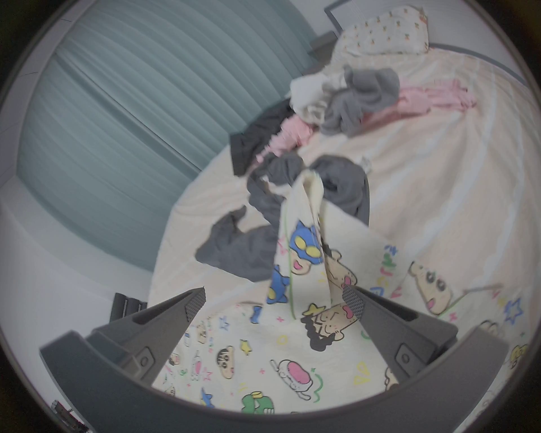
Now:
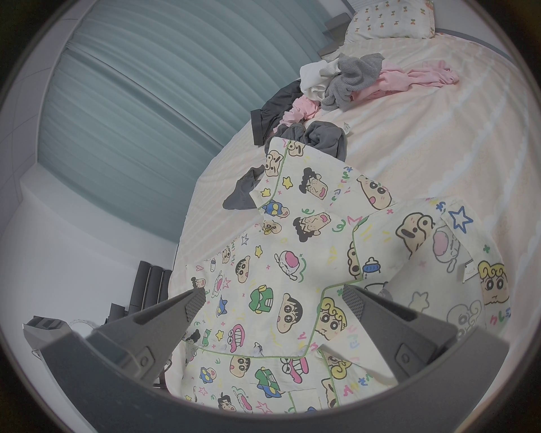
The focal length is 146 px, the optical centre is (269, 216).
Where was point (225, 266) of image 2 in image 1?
[203, 348]
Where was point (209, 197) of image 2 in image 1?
[182, 236]
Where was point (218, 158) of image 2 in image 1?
[194, 185]
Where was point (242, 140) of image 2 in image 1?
[220, 167]
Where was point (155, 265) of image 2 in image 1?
[131, 298]
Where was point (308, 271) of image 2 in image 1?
[326, 390]
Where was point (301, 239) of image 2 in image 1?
[314, 346]
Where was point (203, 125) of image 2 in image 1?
[181, 148]
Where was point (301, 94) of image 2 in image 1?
[292, 114]
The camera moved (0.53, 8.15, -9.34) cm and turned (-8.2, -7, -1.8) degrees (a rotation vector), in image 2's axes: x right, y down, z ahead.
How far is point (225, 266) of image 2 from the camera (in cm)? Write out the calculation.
In image 1: (203, 348)
Lens distortion: too large to triangulate
Depth ~ 32.5 cm
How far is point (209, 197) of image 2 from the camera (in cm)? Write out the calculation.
In image 1: (182, 236)
Lens distortion: too large to triangulate
Depth ~ 67.2 cm
